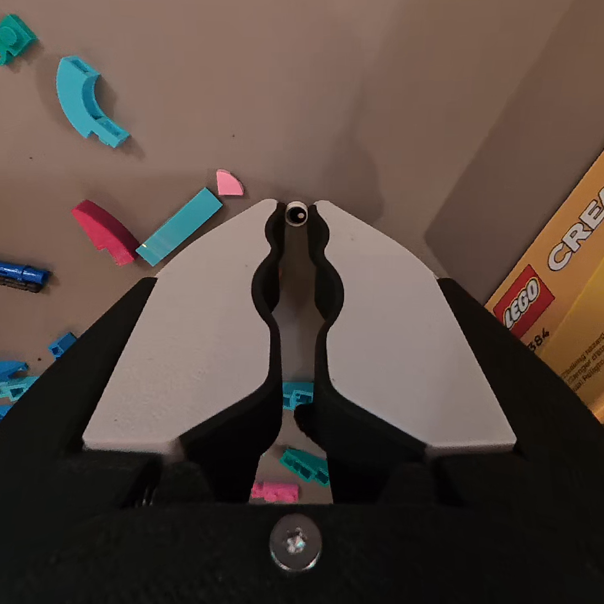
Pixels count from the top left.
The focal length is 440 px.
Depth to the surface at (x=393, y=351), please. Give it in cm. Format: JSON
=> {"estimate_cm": 8.1}
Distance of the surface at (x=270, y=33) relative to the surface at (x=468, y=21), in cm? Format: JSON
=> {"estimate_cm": 5.4}
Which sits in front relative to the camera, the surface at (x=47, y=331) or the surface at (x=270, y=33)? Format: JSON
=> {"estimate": "surface at (x=270, y=33)"}
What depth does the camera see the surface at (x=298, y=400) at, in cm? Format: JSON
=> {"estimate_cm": 18.7}
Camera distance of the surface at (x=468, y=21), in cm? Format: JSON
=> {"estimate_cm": 10.9}
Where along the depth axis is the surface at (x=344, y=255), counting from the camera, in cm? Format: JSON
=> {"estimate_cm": 10.2}
